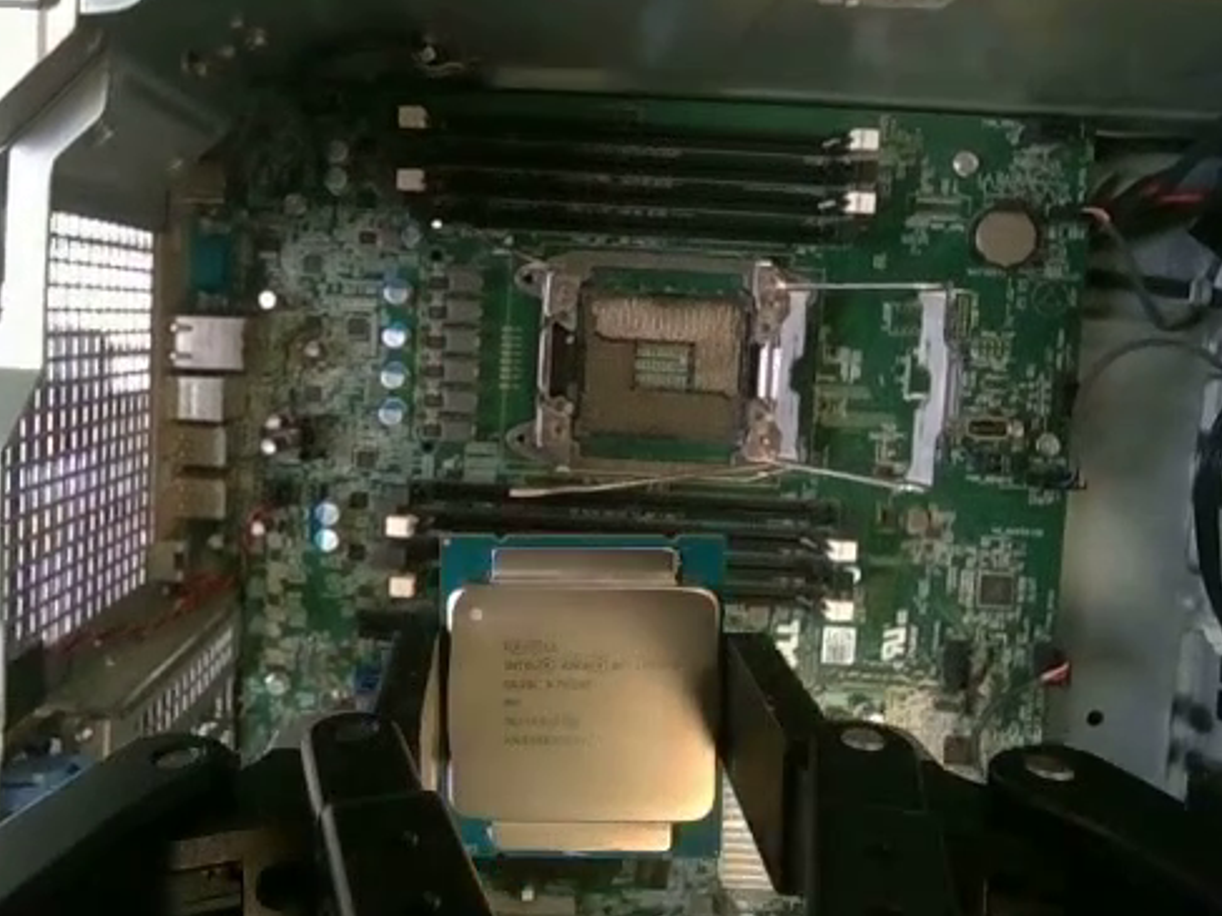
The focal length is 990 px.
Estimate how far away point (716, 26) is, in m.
0.265
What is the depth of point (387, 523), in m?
0.330
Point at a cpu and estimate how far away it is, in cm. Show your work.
Position in the image: (583, 703)
Edges: (573, 849), (579, 538)
Size in pixels = sqrt((579 - 573)**2 + (849 - 538)**2) = 311 px
Real size ~ 4.3 cm
Depth = focal length * real size / size in pixels = 990 * 4.3 / 311 = 13.7 cm
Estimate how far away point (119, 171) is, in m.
0.253
